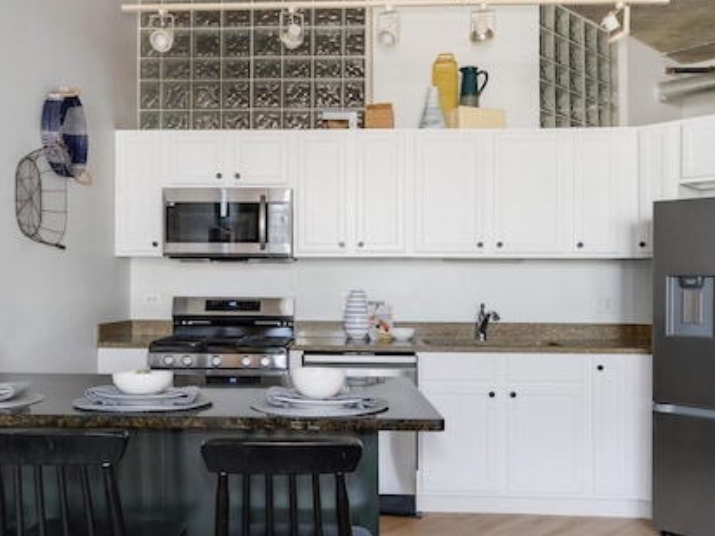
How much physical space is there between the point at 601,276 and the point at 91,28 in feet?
11.0

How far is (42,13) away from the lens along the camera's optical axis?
9.97 ft

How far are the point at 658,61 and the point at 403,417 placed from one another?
4761 mm

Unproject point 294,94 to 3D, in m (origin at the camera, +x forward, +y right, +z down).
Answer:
(4.34, -0.41, -1.10)

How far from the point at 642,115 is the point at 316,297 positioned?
109 inches

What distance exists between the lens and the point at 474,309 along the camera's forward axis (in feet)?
14.4

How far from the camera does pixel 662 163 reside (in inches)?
155

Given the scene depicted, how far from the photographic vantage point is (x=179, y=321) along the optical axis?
14.0ft

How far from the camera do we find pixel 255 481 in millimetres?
1889

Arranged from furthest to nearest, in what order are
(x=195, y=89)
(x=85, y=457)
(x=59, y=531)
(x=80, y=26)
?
(x=195, y=89), (x=80, y=26), (x=59, y=531), (x=85, y=457)

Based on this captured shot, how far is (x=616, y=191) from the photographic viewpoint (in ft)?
13.4

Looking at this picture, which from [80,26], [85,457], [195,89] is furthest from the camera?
[195,89]

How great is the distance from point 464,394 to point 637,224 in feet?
4.68

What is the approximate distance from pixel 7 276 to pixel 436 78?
276 centimetres

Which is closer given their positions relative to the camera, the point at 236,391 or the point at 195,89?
the point at 236,391

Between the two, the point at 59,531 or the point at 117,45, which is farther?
the point at 117,45

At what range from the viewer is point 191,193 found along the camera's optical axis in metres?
3.99

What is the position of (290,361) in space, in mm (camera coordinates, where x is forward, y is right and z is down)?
(3709, -373, 517)

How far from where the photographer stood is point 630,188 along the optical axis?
4.07 meters

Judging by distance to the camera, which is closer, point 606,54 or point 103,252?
point 103,252

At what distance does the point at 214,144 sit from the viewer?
13.3ft

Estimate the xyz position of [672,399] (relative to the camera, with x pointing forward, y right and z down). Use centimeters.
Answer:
(352, 155, 66)

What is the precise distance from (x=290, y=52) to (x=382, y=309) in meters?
1.73
